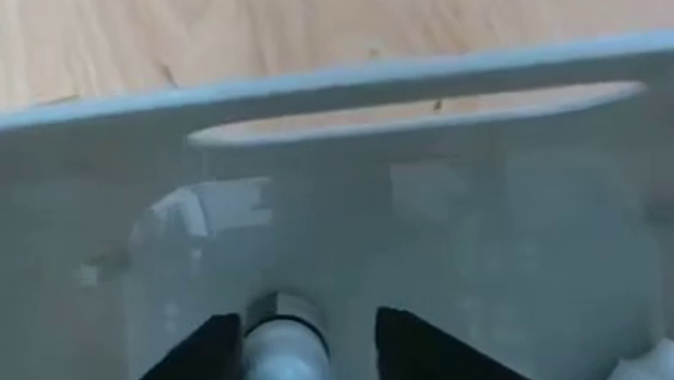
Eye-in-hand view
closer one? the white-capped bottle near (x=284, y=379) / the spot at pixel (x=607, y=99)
It looks like the white-capped bottle near (x=284, y=379) is nearer.
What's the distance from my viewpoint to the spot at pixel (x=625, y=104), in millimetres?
About 127 mm.
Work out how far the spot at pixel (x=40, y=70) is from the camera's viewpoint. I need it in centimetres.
It's 13.2 cm away.
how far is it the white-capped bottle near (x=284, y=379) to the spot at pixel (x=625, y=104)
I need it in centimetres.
I'd say 8.7 cm.
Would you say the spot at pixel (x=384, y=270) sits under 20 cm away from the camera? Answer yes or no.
Yes.
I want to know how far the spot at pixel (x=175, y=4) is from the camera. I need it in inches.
That's 5.2 in.
